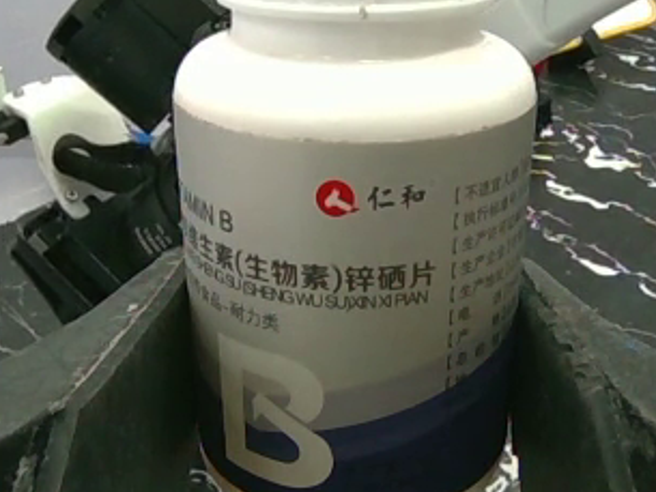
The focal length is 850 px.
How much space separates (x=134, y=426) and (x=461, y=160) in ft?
0.168

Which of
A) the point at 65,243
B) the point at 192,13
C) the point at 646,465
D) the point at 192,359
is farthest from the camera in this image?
the point at 65,243

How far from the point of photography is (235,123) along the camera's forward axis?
100 millimetres

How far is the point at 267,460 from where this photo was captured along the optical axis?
4.71 inches

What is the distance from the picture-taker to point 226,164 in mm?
104

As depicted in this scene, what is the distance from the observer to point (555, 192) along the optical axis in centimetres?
58.8

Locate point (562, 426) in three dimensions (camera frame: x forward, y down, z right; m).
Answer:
(0.104, 0.022, 0.029)

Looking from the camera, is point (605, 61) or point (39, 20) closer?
point (39, 20)

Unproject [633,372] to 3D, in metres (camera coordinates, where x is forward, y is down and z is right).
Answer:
(0.092, 0.014, 0.033)

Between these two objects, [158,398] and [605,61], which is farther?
[605,61]

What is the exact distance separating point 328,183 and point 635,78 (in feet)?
2.257

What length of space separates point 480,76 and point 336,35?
19 millimetres

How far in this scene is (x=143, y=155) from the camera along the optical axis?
0.376 metres

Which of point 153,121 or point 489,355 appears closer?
point 489,355

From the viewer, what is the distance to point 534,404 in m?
0.120

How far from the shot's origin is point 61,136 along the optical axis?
37.7 centimetres

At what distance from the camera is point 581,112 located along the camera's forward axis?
0.676 meters

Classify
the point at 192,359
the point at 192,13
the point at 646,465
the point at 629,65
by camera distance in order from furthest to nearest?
the point at 629,65
the point at 192,13
the point at 192,359
the point at 646,465

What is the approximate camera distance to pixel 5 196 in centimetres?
67.9

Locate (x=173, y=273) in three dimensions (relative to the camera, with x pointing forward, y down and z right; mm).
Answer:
(134, 4, -24)

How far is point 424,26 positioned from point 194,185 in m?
0.036

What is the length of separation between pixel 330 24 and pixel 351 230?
0.024m
